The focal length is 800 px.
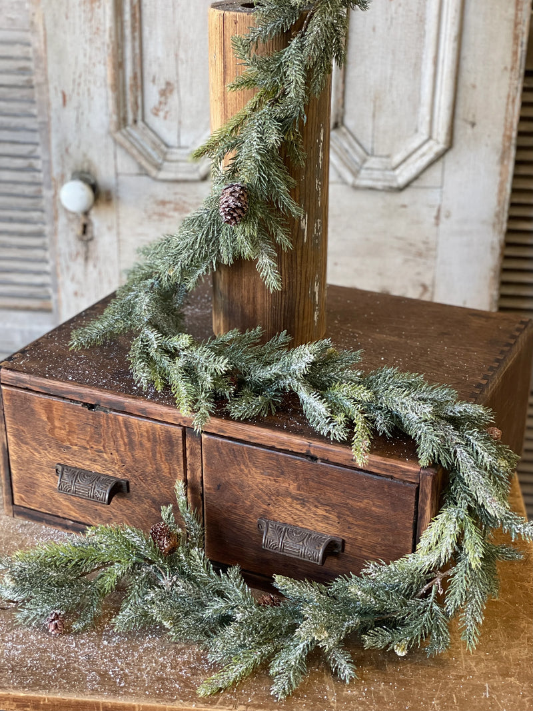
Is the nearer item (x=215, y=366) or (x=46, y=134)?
(x=215, y=366)

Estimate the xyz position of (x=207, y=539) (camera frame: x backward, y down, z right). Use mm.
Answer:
(-912, 208, -67)

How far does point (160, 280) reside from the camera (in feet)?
3.29

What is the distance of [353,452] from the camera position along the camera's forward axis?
769 millimetres

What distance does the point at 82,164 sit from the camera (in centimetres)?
152

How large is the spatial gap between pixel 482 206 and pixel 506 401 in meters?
0.53

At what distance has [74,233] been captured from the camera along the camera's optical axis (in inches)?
61.9

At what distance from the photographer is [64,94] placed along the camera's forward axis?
148 centimetres

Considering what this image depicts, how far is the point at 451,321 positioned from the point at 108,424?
19.4 inches

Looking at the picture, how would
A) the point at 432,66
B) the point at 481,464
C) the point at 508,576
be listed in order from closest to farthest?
the point at 481,464 < the point at 508,576 < the point at 432,66

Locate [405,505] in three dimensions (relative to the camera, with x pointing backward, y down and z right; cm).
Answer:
(-79, 15, 14)

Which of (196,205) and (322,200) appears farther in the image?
(196,205)

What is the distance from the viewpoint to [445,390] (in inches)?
32.0

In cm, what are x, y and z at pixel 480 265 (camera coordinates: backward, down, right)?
(-146, -16, 39)

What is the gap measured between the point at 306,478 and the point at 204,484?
13 centimetres

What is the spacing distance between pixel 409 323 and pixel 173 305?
1.07 feet

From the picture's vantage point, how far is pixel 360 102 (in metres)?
1.39

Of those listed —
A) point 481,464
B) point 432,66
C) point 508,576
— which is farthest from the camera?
point 432,66

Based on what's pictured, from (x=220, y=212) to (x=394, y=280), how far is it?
733 millimetres

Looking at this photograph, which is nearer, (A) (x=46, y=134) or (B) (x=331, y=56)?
(B) (x=331, y=56)

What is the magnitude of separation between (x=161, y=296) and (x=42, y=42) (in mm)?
715

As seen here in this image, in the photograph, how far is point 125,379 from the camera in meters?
0.92

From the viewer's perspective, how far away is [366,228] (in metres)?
1.48
